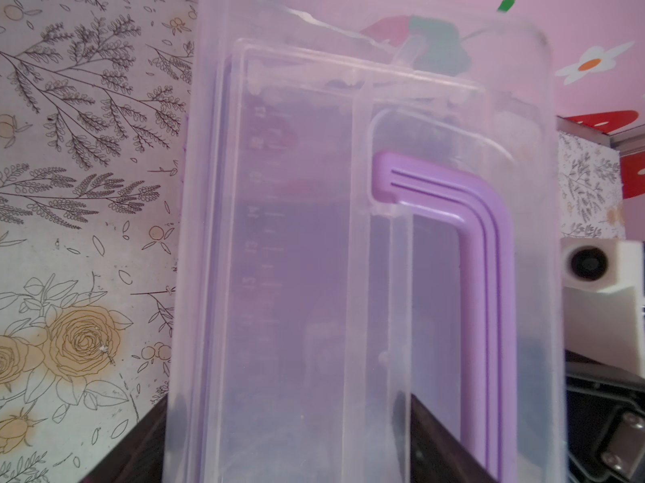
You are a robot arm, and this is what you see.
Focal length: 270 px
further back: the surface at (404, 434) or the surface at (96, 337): surface at (96, 337)
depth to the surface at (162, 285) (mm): 175
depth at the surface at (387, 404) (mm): 90
